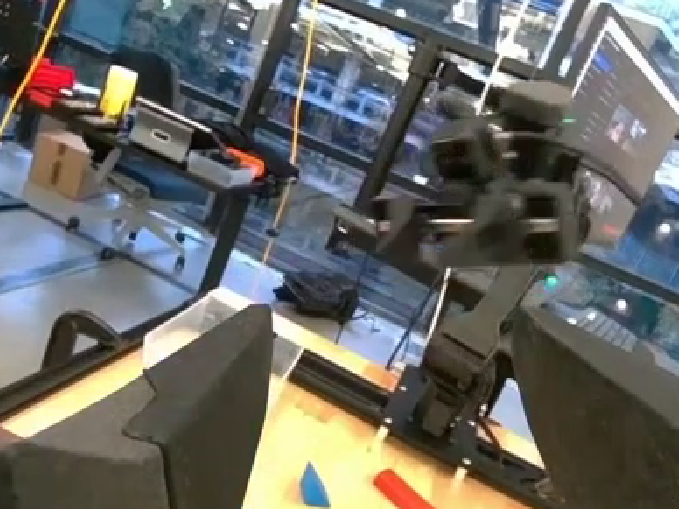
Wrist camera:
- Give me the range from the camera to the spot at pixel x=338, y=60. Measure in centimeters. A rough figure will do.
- Somewhere near 357 cm.
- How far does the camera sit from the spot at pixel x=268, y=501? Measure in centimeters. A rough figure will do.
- I'd say 55 cm.
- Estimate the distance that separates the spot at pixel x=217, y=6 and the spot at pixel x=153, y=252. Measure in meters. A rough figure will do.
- Around 1.68 m.
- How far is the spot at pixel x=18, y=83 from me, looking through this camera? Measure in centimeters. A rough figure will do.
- I'd estimate 222 cm.
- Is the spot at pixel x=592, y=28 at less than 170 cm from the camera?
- Yes.
